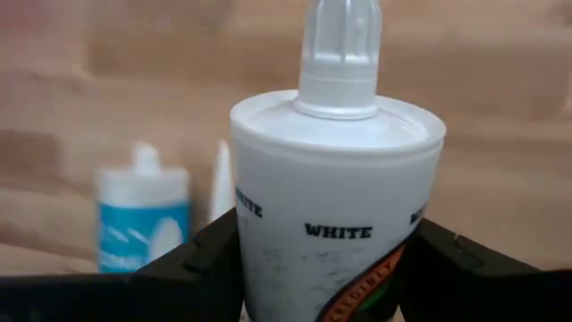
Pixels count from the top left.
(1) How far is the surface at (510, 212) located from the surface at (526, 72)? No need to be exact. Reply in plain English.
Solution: Roughly 74 mm.
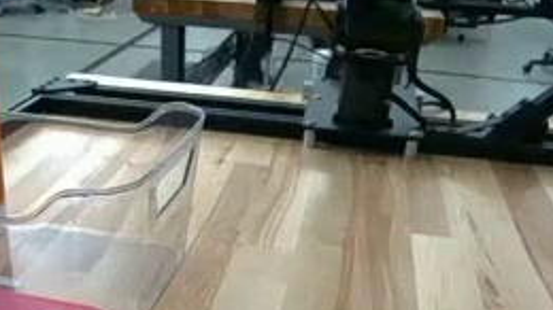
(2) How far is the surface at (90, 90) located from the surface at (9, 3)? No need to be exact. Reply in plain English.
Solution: Roughly 4162 mm.
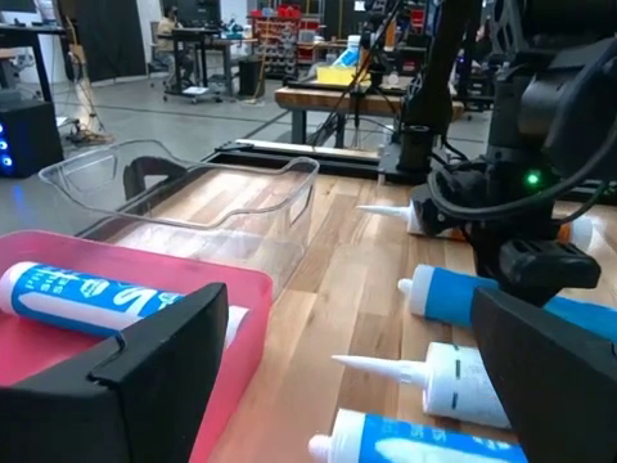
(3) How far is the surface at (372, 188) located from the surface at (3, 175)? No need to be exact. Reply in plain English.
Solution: Roughly 3141 mm.
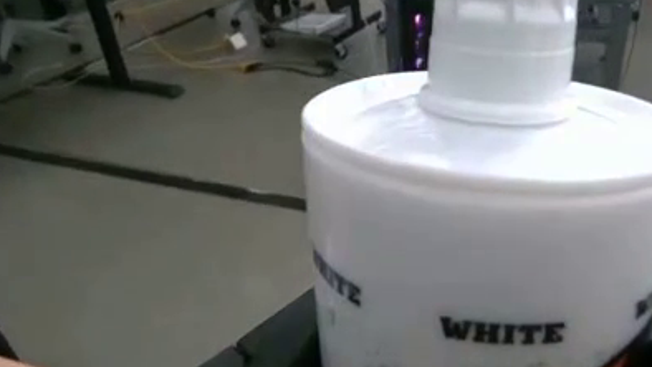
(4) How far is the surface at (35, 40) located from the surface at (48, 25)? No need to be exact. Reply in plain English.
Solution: Roughly 230 mm.
